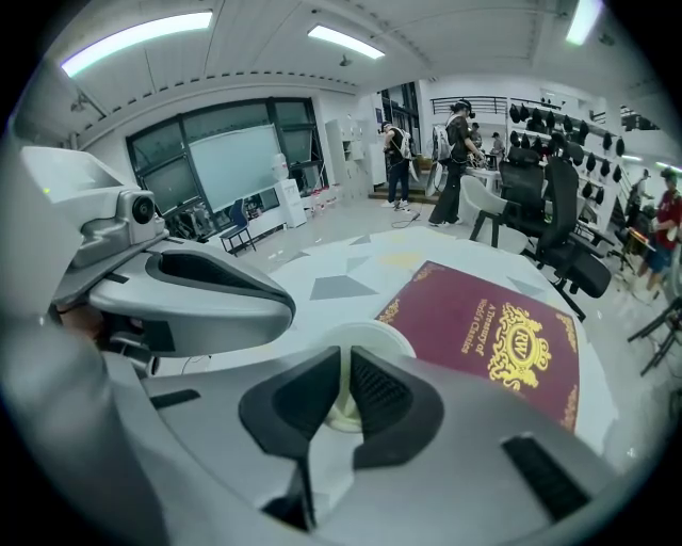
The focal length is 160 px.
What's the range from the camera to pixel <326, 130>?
about 2.697 metres

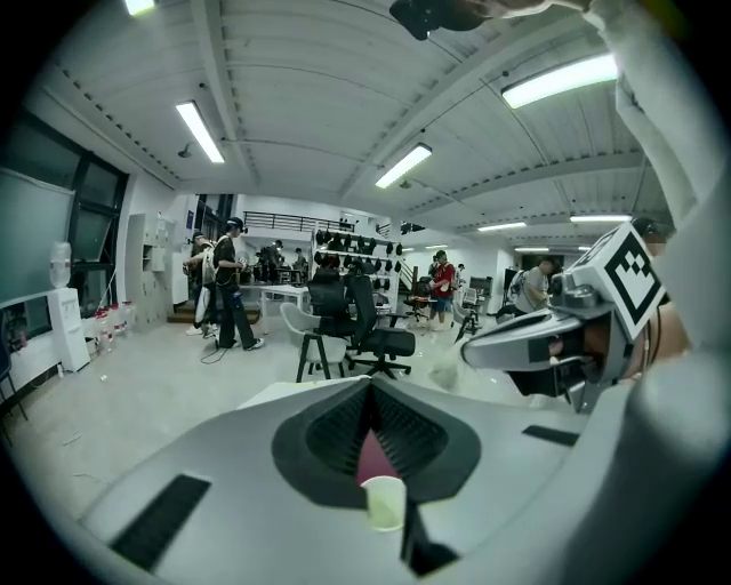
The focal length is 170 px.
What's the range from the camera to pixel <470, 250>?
about 4.689 metres

